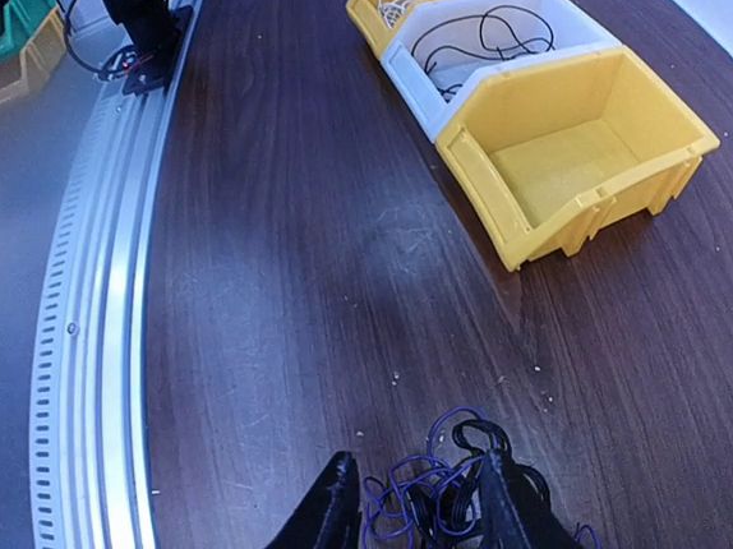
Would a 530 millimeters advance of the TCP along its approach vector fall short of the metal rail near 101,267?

No

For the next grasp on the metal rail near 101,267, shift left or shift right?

Left

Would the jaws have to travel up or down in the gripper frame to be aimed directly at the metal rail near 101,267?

Down

